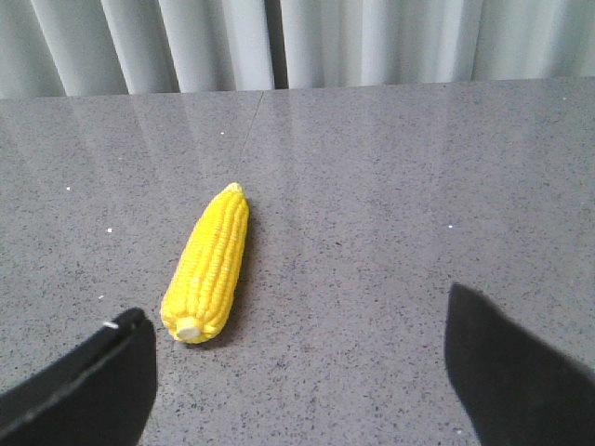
Q: In the actual world, pixel (254,91) is how far from pixel (450,201)?
A: 381 mm.
Q: How far back from the lens is pixel (254,91)?
A: 717 mm.
Q: Camera distance of pixel (248,124)?
A: 632 mm.
